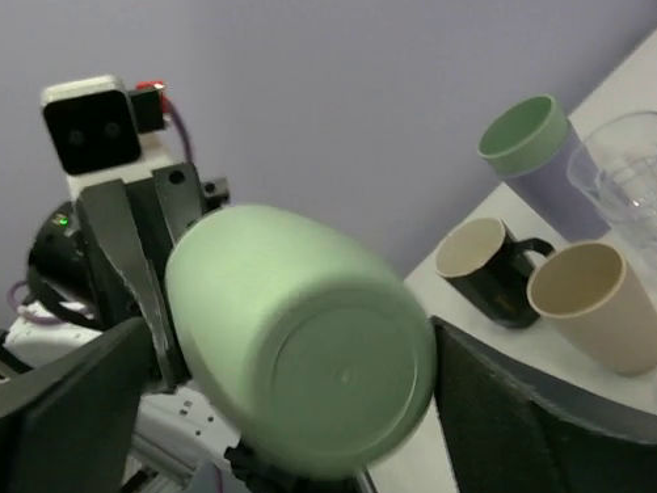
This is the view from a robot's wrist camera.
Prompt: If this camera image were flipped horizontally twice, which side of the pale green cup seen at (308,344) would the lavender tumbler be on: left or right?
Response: Right.

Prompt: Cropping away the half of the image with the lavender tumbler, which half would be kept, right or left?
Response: Left.

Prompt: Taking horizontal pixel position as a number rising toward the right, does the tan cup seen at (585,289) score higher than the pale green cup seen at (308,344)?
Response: Yes.

